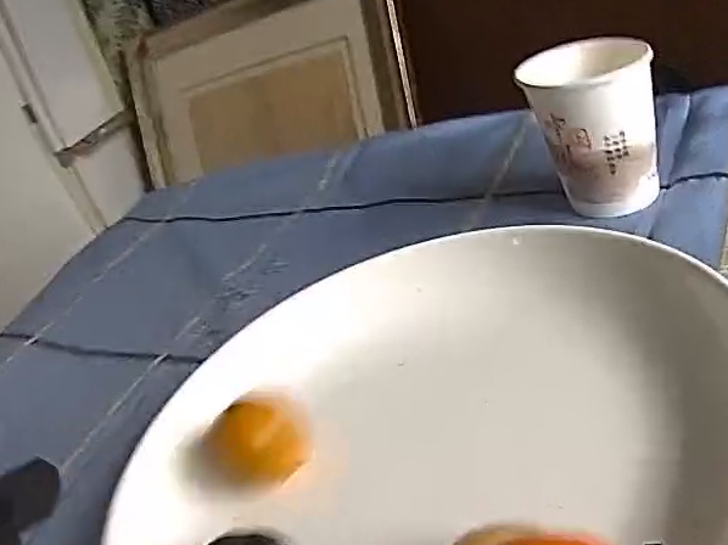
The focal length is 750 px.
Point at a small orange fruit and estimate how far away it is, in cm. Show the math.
Location: (259, 442)
Edge pixels: (227, 407), (293, 474)
Span in the image = √((293 − 227)² + (474 − 407)²) = 94 px
Actual span ≈ 3.8 cm
Depth = focal length × actual span ÷ span in the image = 750 × 3.8 ÷ 94 = 30.3 cm
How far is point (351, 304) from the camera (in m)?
0.353
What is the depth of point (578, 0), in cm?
110.3
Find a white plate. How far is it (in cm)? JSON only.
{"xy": [550, 375], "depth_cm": 30.8}
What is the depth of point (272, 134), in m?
1.355
